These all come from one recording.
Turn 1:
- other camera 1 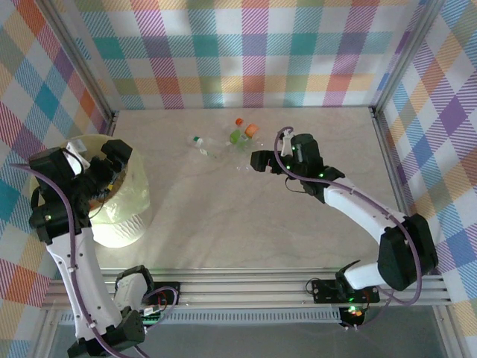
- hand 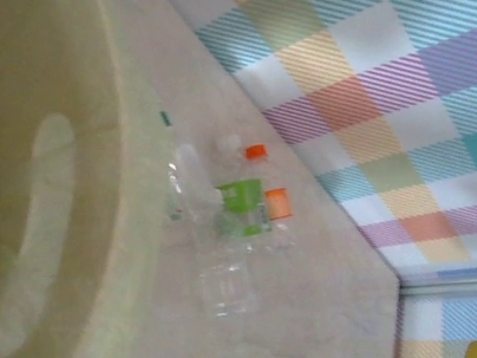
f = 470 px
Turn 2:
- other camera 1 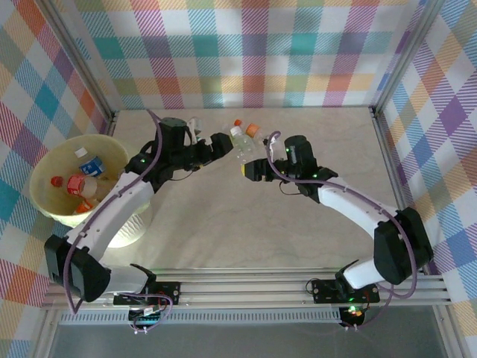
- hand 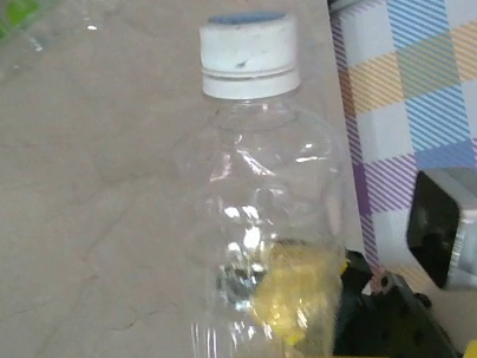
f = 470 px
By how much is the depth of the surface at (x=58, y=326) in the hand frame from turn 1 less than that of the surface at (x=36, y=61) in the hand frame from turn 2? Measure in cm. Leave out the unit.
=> 24.0
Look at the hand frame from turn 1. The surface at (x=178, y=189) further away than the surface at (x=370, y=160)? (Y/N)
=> N
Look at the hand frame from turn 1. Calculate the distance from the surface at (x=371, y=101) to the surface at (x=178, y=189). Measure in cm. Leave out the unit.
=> 33.1
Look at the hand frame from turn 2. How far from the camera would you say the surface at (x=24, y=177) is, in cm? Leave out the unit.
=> 34.1
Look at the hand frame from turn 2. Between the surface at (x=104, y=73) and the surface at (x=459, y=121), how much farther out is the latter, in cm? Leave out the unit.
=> 30.4
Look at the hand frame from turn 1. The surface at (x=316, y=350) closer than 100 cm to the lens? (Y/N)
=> Y
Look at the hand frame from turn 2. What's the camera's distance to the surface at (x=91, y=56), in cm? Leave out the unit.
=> 40.9
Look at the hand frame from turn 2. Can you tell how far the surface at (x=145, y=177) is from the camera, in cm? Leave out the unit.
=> 42.9
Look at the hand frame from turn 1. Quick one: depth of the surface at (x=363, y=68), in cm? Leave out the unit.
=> 66.8
